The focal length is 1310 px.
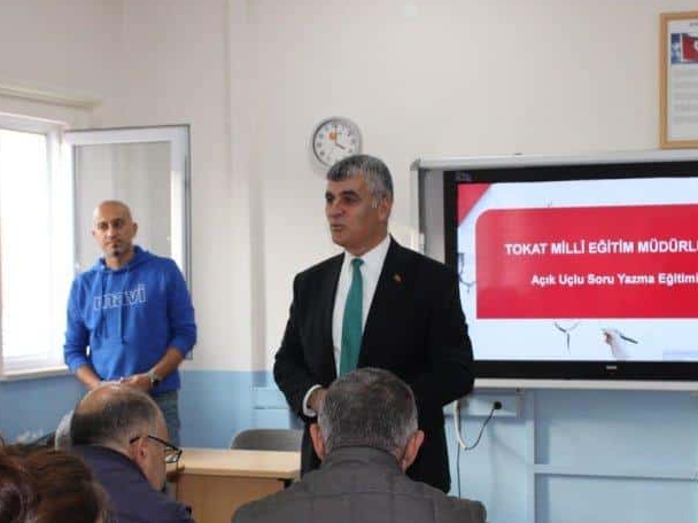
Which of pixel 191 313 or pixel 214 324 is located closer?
pixel 191 313

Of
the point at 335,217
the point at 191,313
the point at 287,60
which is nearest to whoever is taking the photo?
the point at 335,217

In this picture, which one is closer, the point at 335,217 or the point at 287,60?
the point at 335,217

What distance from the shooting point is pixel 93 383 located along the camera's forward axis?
5.80m

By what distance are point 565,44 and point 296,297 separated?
3343 mm

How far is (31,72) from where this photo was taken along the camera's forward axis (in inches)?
262

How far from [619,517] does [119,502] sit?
169 inches

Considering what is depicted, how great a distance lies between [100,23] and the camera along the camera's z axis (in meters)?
7.20

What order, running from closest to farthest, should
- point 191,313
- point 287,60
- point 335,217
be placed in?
point 335,217 → point 191,313 → point 287,60

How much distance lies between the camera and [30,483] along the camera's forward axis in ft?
5.21

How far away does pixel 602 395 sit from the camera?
6.34 metres

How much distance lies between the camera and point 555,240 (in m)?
6.25

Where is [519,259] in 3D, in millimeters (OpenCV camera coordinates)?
(819, -8, 6304)

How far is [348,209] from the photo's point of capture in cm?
338

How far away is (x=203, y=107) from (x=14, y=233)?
1231mm

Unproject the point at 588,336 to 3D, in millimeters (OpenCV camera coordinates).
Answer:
(1127, 355, 6178)

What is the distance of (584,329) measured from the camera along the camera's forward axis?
6.19m

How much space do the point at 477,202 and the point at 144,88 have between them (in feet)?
6.96

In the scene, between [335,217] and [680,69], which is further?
[680,69]

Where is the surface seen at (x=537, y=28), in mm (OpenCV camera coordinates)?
(933, -1155, 6519)

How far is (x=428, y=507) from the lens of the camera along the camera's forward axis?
213 centimetres

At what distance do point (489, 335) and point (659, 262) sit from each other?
34.1 inches

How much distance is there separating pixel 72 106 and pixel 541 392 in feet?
9.53
